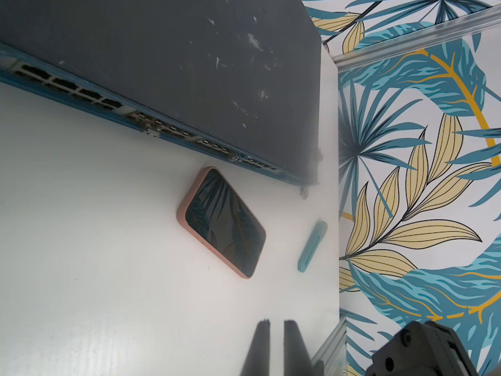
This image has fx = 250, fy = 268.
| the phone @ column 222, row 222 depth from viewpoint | 11.7 inches |
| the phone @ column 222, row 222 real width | 3.0 inches |
